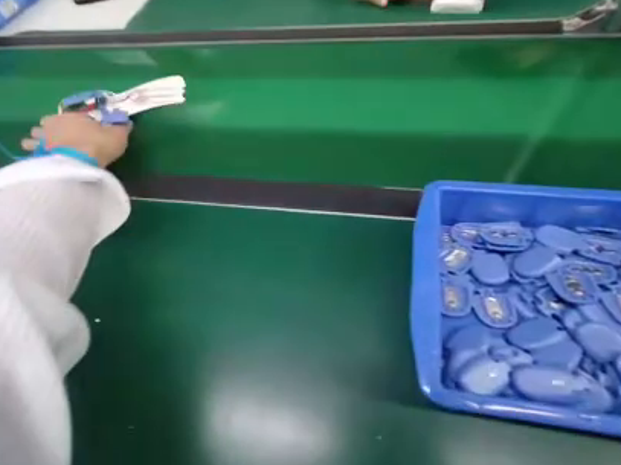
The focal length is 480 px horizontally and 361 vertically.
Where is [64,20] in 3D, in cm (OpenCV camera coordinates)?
(-40.5, -46.1, 67.0)

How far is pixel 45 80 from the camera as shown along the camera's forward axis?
1060 mm

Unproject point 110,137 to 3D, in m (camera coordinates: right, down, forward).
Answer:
(-0.186, -0.116, 0.410)

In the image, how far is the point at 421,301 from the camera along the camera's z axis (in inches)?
11.83

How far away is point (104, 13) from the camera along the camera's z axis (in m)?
0.682

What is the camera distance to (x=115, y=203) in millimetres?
347

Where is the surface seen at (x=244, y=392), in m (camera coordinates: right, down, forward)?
(-0.073, 0.217, 0.547)

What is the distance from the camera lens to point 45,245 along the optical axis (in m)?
0.270

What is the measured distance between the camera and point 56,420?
0.205 metres

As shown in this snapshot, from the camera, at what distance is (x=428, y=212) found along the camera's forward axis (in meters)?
0.336

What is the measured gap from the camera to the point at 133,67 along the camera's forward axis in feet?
3.452

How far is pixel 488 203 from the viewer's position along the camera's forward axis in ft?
1.244
